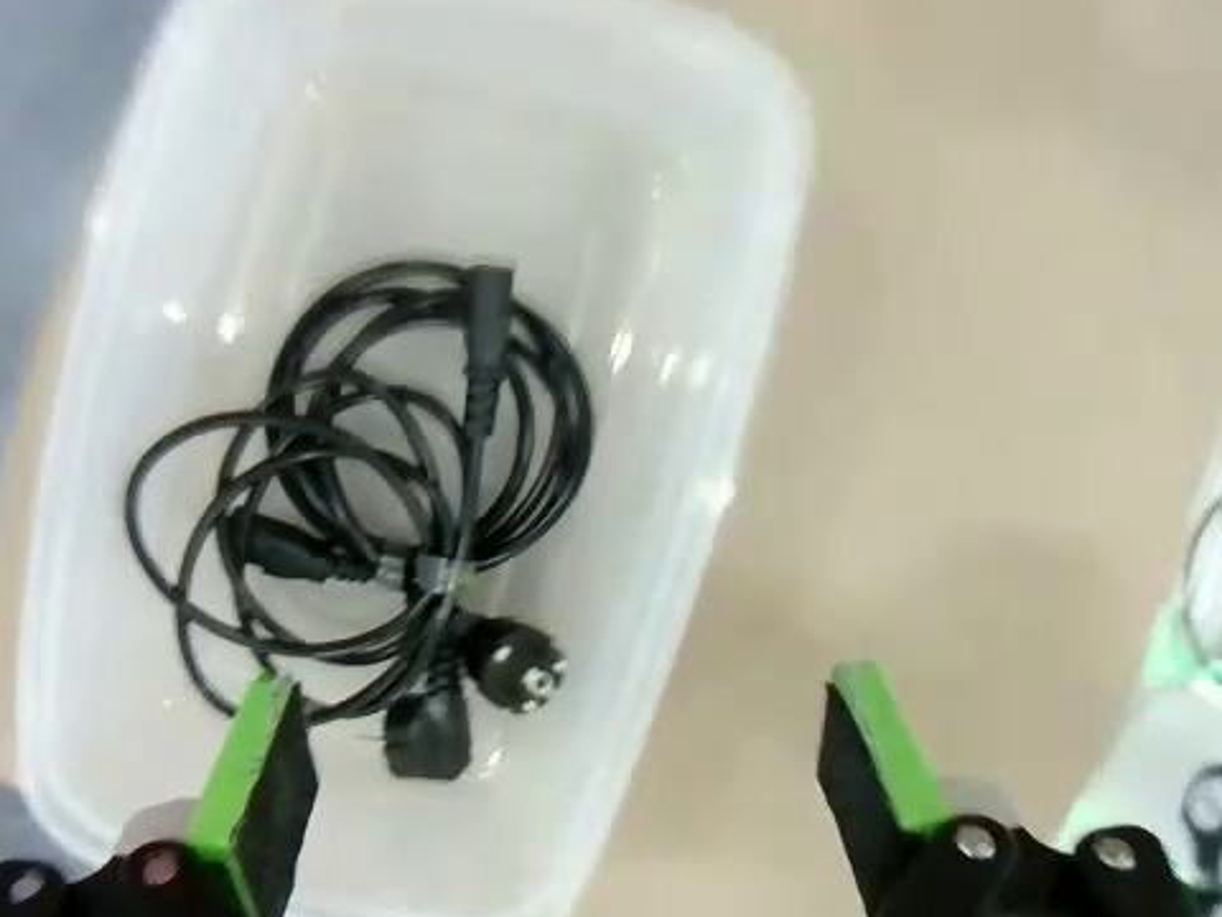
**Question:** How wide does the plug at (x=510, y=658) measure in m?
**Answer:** about 0.045 metres

